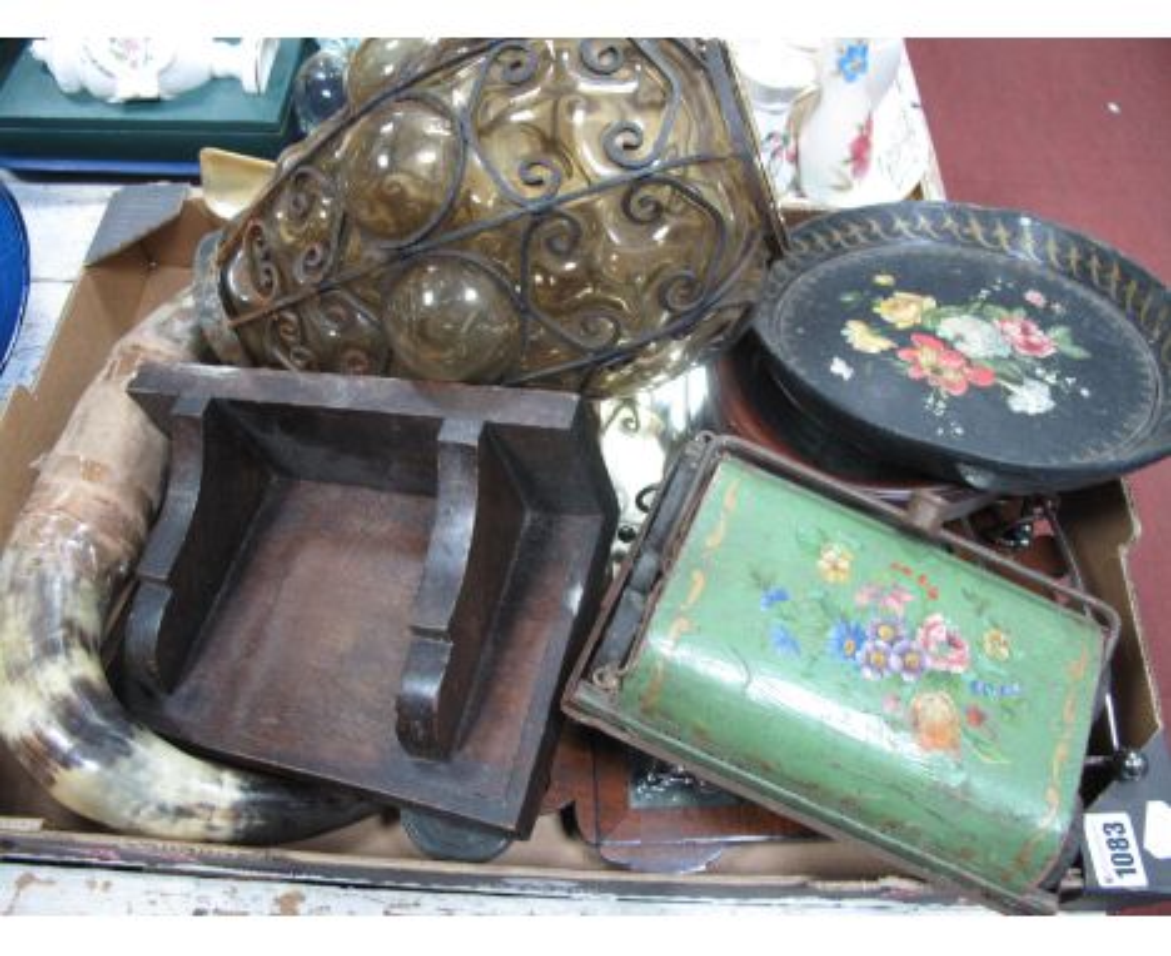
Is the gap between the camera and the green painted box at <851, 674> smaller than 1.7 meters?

Yes.

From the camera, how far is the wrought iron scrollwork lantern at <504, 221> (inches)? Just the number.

28.4

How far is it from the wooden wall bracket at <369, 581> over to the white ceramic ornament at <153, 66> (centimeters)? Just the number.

55.0

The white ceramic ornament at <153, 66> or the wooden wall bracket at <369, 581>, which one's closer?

wooden wall bracket

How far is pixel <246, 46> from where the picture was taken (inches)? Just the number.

47.5

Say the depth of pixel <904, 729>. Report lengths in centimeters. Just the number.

77.6

